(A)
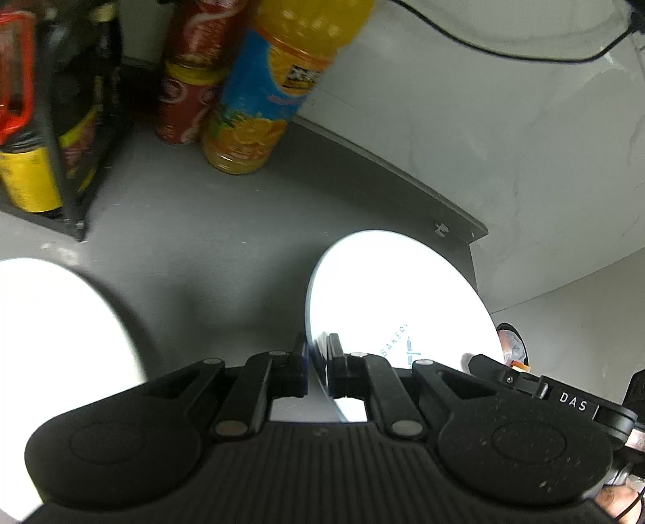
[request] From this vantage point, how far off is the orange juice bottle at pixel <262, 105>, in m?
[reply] 0.215 m
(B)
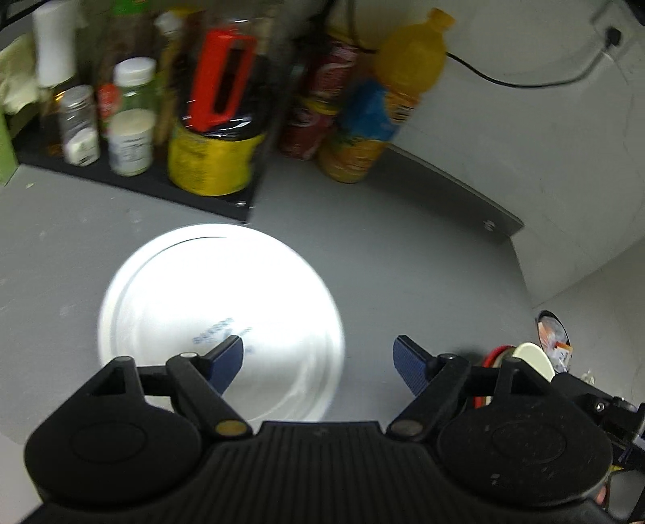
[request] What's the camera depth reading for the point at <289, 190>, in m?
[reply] 0.370 m
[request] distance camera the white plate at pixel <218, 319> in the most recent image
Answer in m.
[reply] 0.251 m
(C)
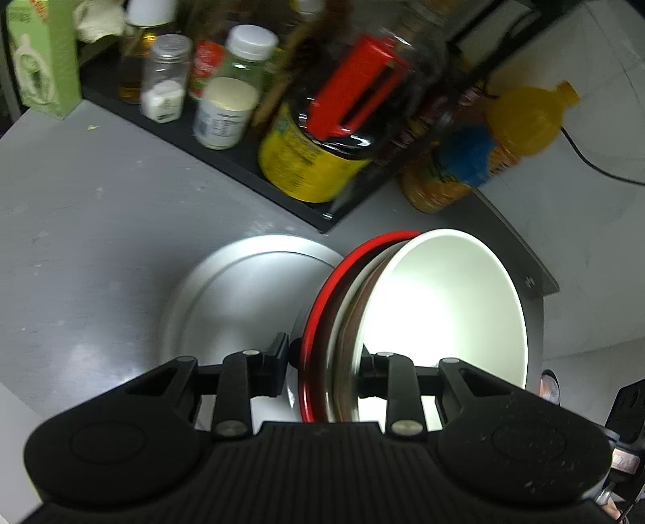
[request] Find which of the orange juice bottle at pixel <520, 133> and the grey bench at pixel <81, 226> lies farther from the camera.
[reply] the orange juice bottle
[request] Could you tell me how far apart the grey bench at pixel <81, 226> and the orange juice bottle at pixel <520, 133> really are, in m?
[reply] 0.443 m
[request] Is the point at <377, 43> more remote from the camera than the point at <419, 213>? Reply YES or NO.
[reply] NO
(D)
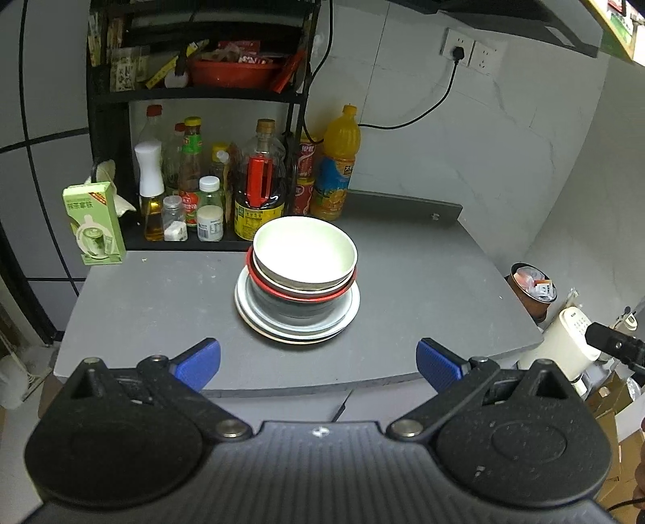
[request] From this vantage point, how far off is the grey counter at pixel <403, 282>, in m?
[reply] 0.593 m
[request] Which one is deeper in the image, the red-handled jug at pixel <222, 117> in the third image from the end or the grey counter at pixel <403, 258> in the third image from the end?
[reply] the grey counter
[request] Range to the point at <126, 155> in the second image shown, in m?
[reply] 0.243 m
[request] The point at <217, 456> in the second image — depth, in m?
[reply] 0.049 m
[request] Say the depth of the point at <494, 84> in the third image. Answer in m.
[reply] 0.256 m
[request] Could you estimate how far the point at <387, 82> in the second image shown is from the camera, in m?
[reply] 0.282 m
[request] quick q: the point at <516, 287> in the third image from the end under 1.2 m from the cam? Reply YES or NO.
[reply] YES
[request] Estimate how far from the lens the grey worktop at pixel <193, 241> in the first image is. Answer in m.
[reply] 0.254 m
